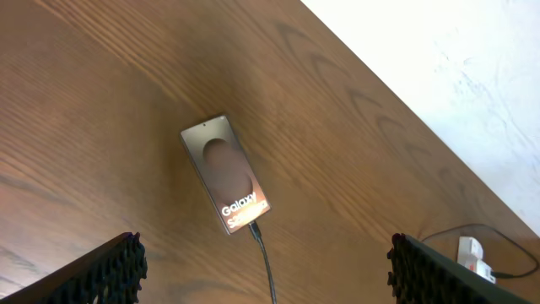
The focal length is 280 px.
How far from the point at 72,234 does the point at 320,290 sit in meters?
0.359

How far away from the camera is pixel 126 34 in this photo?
378 mm

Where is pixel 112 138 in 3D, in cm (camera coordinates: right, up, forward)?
(-20.1, 1.7, 34.3)

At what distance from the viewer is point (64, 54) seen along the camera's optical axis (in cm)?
33.6

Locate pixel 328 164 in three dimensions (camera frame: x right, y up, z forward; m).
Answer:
(0.104, -0.022, 0.511)

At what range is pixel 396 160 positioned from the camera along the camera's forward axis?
613 mm

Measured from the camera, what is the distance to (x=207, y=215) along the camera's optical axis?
38.1 cm

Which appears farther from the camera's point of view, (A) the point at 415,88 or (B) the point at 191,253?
(A) the point at 415,88

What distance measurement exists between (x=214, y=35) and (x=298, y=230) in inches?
13.61

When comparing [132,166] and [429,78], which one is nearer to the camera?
[132,166]

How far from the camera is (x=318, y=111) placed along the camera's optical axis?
52.6cm

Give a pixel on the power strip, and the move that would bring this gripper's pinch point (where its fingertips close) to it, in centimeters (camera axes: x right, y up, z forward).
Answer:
[472, 252], offset (46.4, -19.8, 53.2)

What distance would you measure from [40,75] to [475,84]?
2.437 ft

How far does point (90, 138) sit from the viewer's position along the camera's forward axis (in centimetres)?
33.1

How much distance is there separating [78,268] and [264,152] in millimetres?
382

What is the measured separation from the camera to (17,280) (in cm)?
27.5

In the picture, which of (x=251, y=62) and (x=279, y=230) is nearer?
(x=279, y=230)

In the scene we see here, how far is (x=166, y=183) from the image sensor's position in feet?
1.192

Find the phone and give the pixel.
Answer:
[225,174]
